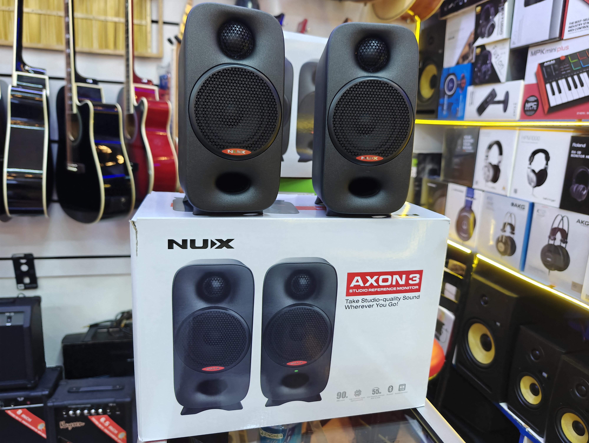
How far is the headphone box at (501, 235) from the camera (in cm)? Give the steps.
Edges: (512, 197), (501, 262)
Physical span ≈ 23.1 cm
Span in the image = sqrt((512 - 501)^2 + (262 - 197)^2) = 66 px
Focal length ≈ 410 px
Distance from the camera = focal length * physical span / span in the image = 410 * 23.1 / 66 = 143.5 cm
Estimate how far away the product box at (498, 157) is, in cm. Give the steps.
Edges: (499, 129), (490, 191)
Physical span ≈ 22.6 cm
Span in the image = sqrt((499 - 490)^2 + (191 - 129)^2) = 63 px
Distance from the camera = focal length * physical span / span in the image = 410 * 22.6 / 63 = 147.1 cm
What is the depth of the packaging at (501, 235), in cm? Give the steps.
Edges: (511, 197), (501, 262)
Physical span ≈ 23.1 cm
Span in the image = sqrt((511 - 501)^2 + (262 - 197)^2) = 66 px
Distance from the camera = focal length * physical span / span in the image = 410 * 23.1 / 66 = 143.5 cm
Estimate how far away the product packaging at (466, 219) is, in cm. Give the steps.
Edges: (465, 186), (458, 242)
Physical span ≈ 22.5 cm
Span in the image = sqrt((465 - 458)^2 + (242 - 186)^2) = 56 px
Distance from the camera = focal length * physical span / span in the image = 410 * 22.5 / 56 = 164.7 cm
